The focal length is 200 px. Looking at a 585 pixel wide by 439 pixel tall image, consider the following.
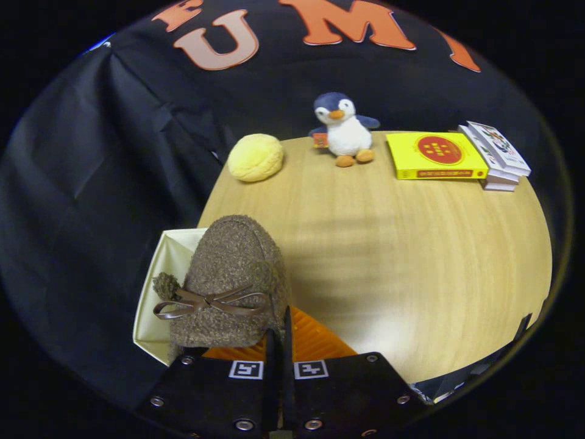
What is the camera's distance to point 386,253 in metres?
0.355

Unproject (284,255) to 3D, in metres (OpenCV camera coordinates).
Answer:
(-0.015, 0.087, 0.413)

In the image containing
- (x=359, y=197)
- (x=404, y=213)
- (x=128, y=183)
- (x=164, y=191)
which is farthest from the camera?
(x=164, y=191)

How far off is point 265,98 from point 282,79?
134mm

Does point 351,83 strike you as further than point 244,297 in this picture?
Yes

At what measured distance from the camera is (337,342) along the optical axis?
0.282ft

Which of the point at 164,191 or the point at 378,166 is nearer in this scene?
the point at 378,166

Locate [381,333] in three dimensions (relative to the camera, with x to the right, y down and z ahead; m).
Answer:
(0.159, 0.222, 0.266)

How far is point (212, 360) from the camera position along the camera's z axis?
60mm

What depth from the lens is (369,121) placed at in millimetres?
433

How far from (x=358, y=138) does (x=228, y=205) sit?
41.8 cm

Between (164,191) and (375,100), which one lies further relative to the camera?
(164,191)

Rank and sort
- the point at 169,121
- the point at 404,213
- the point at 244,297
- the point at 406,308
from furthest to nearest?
the point at 169,121 > the point at 404,213 > the point at 406,308 > the point at 244,297

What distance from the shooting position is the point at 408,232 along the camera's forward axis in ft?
1.195

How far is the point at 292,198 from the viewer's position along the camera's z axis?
1.660 ft

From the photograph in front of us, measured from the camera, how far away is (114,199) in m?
0.549

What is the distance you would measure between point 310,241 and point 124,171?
2.650ft

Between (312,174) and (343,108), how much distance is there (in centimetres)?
22.6

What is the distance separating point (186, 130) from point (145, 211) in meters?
0.493

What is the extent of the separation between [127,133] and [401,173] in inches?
41.17

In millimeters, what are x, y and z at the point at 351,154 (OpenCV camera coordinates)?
(160, -200, 497)

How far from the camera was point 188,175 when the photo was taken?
0.939m

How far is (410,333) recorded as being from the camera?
0.814 ft
